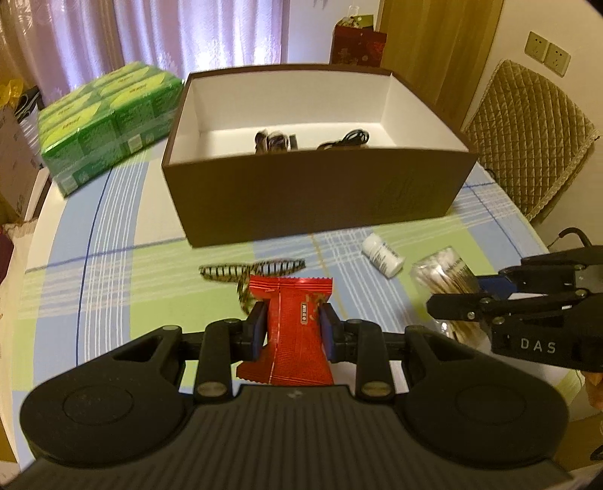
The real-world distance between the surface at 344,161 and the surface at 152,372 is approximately 229 mm.
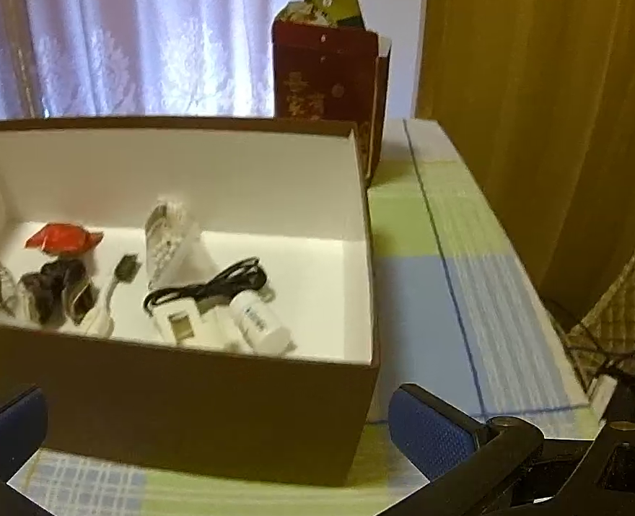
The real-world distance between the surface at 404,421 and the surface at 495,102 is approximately 667 mm.
